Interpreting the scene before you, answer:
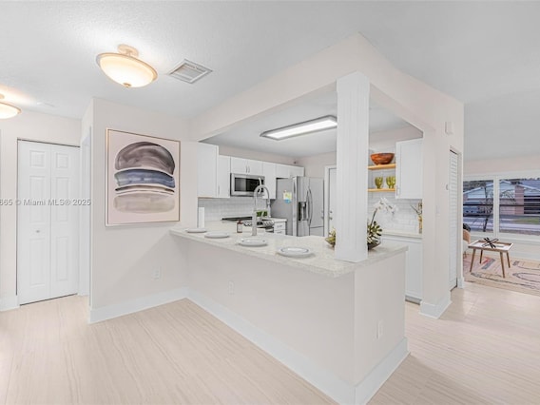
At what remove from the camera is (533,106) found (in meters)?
3.22

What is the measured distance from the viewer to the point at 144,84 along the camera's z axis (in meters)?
1.99

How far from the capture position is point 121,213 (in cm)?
303

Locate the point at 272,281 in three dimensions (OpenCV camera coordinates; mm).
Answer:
(21, 706, 2346)

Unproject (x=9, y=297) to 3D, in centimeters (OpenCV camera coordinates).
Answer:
(-318, 116, 326)

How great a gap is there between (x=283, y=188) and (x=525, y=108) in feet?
12.4

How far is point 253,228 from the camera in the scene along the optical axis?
9.36 feet

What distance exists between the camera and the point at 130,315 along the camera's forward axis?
3.08m

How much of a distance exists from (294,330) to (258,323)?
0.46m

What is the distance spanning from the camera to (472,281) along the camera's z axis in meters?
4.21

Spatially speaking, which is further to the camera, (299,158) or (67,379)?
(299,158)

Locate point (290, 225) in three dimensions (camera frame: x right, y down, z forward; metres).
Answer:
(0.41, 0.47, 5.29)

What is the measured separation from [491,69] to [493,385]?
259cm

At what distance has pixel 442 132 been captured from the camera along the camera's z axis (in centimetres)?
299

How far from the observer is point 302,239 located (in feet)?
8.59

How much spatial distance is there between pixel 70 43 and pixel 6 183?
7.86ft

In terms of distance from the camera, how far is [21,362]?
219 cm

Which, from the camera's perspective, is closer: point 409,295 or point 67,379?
point 67,379

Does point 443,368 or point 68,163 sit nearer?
point 443,368

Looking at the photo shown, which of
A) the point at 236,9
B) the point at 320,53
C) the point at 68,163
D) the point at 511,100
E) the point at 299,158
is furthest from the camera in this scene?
the point at 299,158

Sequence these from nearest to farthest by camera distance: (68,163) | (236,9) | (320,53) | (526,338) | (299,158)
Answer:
(236,9)
(320,53)
(526,338)
(68,163)
(299,158)

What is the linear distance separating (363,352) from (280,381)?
0.66 m

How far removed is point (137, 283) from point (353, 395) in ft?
8.65
